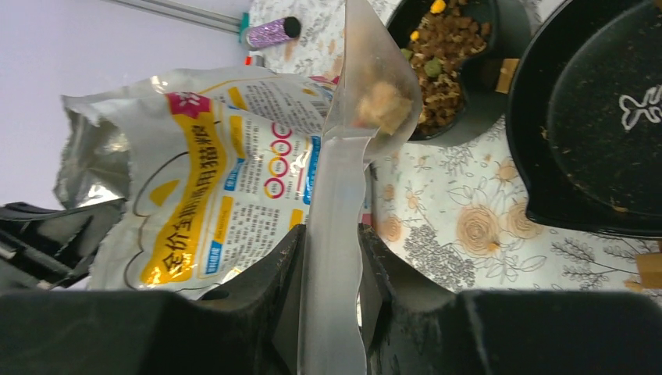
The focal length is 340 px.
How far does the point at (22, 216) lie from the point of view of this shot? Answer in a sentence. Looking through the camera, the point at (22, 216) is about 31.5 cm away.
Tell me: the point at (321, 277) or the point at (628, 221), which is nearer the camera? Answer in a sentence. From the camera's viewpoint, the closer of the point at (321, 277) and the point at (628, 221) is the point at (321, 277).
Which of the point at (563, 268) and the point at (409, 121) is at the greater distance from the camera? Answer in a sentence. Between the point at (563, 268) and the point at (409, 121), the one lying at greater depth is the point at (563, 268).
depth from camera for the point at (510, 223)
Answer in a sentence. Looking through the camera, the point at (510, 223) is about 25.3 cm away.
